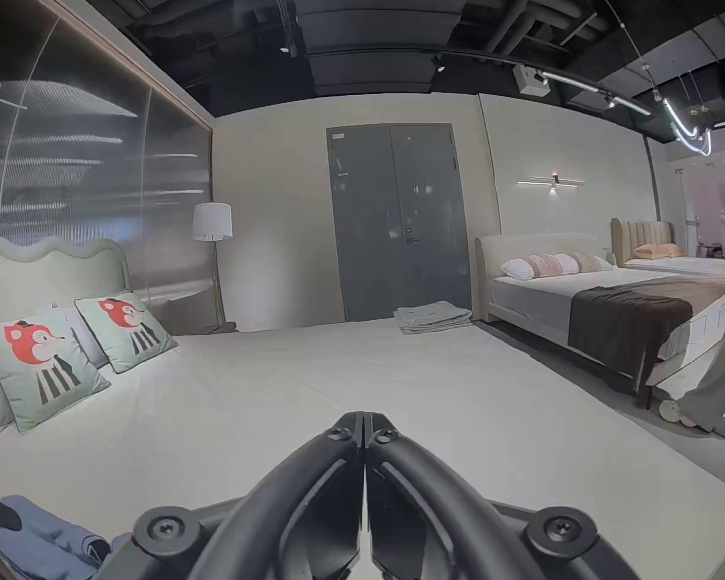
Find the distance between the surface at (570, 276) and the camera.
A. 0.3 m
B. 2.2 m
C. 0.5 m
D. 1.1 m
B. 2.2 m
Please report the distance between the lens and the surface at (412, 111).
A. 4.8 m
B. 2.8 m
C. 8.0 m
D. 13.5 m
B. 2.8 m
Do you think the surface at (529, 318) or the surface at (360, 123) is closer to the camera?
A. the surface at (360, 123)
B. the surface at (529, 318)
B. the surface at (529, 318)
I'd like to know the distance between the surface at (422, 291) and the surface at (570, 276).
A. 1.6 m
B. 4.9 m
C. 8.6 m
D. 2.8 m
A. 1.6 m
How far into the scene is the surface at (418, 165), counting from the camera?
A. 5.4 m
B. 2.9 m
B. 2.9 m
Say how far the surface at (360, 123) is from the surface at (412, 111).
0.6 m.
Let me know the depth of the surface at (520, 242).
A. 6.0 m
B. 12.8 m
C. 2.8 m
C. 2.8 m
